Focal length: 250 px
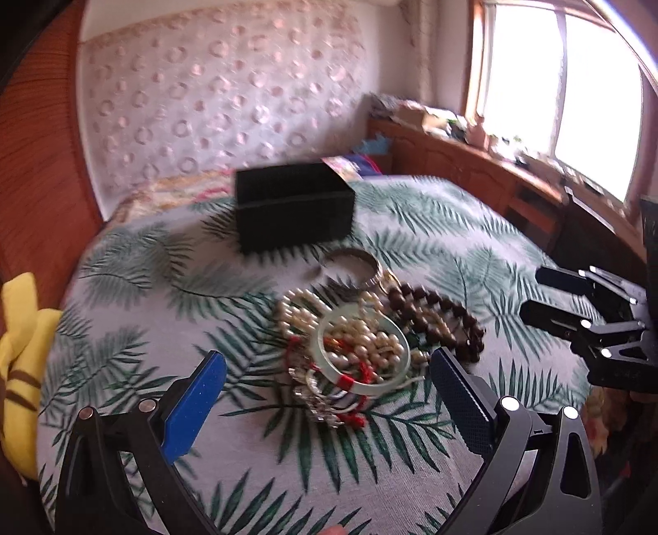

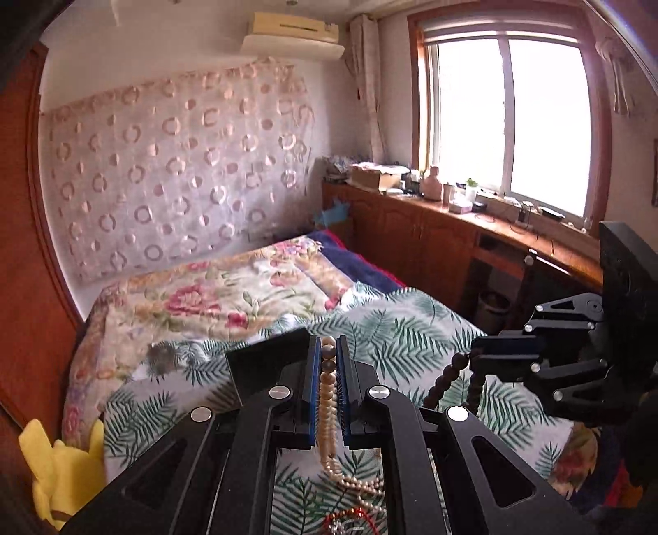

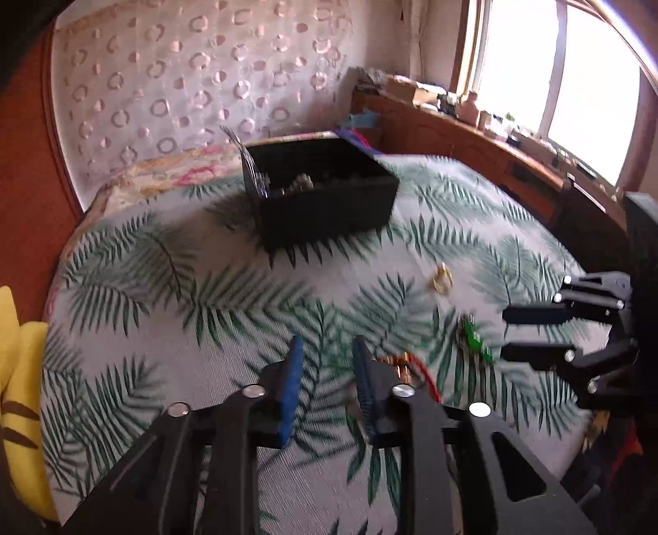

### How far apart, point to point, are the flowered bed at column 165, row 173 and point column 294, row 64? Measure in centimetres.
135.9

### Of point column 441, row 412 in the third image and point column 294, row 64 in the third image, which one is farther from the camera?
point column 294, row 64 in the third image

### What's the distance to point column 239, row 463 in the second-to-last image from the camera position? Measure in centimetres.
4.8

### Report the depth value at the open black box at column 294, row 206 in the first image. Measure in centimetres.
23.9

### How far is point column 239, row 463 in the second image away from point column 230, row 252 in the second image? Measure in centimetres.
221.9

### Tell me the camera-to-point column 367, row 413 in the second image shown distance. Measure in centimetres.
7.2

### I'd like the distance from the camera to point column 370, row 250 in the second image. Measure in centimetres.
197.8

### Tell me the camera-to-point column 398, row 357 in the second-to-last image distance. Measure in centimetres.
39.5

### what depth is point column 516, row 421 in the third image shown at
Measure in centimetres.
12.4

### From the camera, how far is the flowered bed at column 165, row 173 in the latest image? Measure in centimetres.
94.0

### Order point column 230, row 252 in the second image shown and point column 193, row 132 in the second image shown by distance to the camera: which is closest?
point column 193, row 132 in the second image shown

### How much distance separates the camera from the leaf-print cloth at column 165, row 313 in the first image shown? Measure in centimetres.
19.6

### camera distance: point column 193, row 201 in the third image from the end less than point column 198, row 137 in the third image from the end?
yep

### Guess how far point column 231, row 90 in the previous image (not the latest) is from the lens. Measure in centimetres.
144.9

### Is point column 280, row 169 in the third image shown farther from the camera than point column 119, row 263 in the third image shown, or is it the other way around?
point column 280, row 169 in the third image shown

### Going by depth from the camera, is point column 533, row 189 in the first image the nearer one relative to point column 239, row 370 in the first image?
nope

